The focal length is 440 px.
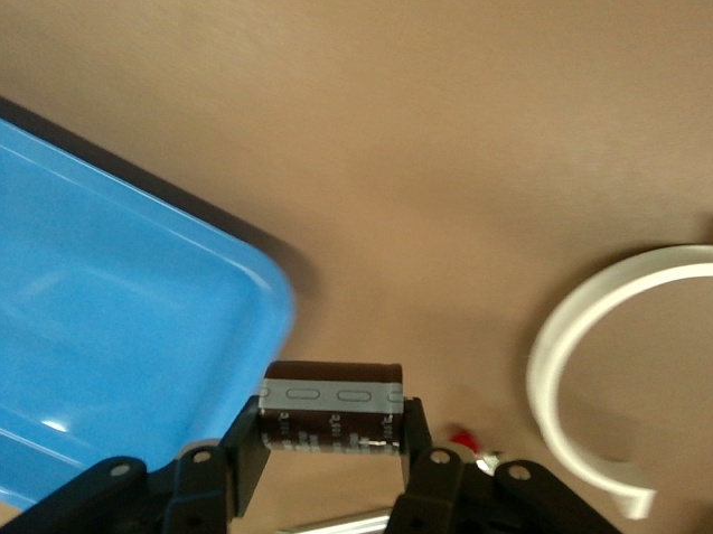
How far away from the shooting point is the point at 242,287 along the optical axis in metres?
0.268

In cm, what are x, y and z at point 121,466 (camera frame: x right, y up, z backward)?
(-5.9, -5.0, -10.8)

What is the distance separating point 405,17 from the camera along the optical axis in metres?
0.215

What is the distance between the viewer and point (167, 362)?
0.957ft

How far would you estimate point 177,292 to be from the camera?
274mm

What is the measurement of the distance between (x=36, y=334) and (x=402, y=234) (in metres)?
0.254

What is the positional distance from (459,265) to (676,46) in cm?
15.1

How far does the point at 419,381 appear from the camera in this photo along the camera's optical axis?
284mm

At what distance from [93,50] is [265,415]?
0.216m

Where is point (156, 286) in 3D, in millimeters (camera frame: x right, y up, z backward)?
(-126, -12, -274)

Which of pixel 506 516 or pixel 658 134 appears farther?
pixel 658 134

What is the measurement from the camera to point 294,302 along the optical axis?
271 millimetres

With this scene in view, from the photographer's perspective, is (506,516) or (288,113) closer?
(506,516)

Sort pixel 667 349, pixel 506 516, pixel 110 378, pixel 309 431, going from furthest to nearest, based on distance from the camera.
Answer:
1. pixel 110 378
2. pixel 667 349
3. pixel 309 431
4. pixel 506 516

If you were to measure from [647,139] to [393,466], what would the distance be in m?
0.259

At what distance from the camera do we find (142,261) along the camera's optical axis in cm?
26.9

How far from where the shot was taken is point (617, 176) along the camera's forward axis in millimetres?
233

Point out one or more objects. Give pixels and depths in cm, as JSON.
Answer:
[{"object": "capacitor", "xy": [329, 410], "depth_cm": 14.0}]
